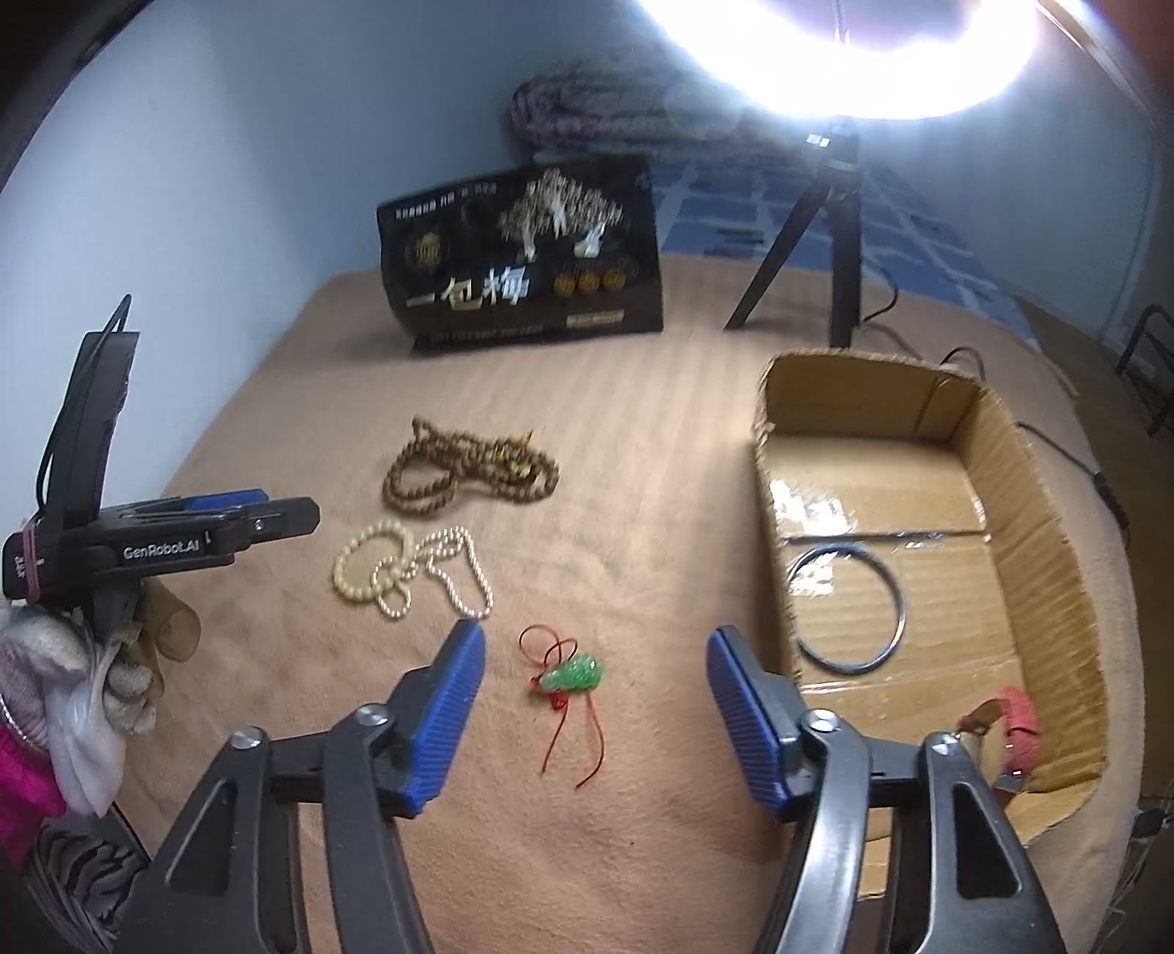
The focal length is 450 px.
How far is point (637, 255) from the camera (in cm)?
30.8
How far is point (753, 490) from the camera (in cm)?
25.6
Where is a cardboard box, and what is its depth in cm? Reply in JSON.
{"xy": [540, 249], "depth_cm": 31.4}
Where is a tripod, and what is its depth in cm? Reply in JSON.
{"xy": [833, 190], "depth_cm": 21.1}
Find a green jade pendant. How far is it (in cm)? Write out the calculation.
Position in the image: (580, 674)
Edge pixels: (545, 674), (603, 671)
Size in the image = √((603 − 545)² + (674 − 671)²) = 58 px
Real size ≈ 2.8 cm
Depth = focal length × real size / size in the image = 450 × 2.8 / 58 = 21.7 cm
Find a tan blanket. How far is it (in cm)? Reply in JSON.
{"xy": [646, 551], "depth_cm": 24.3}
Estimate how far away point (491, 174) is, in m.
0.276
